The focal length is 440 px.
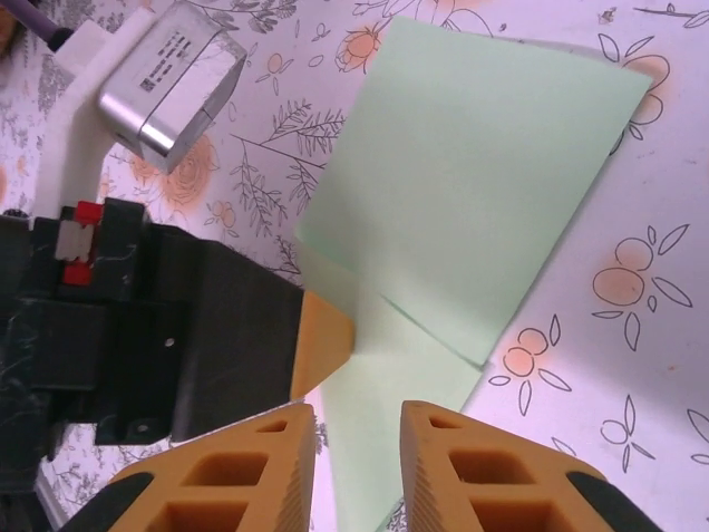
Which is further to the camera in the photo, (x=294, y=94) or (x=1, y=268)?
(x=294, y=94)

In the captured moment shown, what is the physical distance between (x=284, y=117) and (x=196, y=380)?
12.8 cm

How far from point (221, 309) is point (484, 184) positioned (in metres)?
0.095

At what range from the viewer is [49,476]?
0.317 metres

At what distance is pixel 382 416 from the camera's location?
0.167 metres

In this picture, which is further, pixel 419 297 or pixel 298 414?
pixel 419 297

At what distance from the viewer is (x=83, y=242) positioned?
0.332 feet

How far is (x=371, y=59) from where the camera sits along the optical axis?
0.178 meters

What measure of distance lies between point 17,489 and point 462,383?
0.123 meters

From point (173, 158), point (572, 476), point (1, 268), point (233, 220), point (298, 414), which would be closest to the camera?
point (572, 476)

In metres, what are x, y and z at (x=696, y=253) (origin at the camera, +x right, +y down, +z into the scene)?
(0.092, -0.003, 0.116)

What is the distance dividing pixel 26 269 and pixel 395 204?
116 millimetres

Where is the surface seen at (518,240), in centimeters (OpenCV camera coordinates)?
(5.3, -0.8, 14.2)

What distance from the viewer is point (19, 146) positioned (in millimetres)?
378

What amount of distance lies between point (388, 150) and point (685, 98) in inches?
3.68

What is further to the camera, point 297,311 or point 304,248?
point 304,248

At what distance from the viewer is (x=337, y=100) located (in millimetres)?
187

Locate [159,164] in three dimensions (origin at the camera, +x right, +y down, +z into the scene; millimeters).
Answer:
(-61, -32, 138)

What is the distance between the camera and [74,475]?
29.7 cm

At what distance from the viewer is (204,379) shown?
12.8 centimetres

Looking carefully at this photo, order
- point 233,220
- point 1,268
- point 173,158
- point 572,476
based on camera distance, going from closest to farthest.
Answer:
point 572,476
point 1,268
point 173,158
point 233,220

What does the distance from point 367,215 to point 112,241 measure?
97 mm

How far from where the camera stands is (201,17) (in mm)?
130
